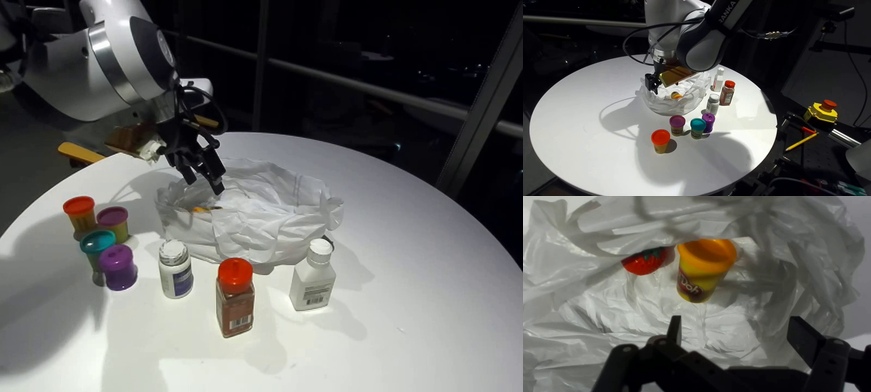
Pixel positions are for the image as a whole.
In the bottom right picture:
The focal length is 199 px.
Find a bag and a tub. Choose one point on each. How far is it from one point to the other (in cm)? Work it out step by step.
Bag: at (571, 266), depth ≈ 12.3 cm
Tub: at (703, 275), depth ≈ 16.3 cm
Offset in the image plane ≈ 8.3 cm
Depth offset = 16.3 − 12.3 = 4.0 cm
Distance = √(offset in the image plane² + depth offset²) = √(8.3² + 4.0²) = 9.2 cm
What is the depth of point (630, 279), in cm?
23.4
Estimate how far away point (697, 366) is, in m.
0.088
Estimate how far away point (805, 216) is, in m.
0.114
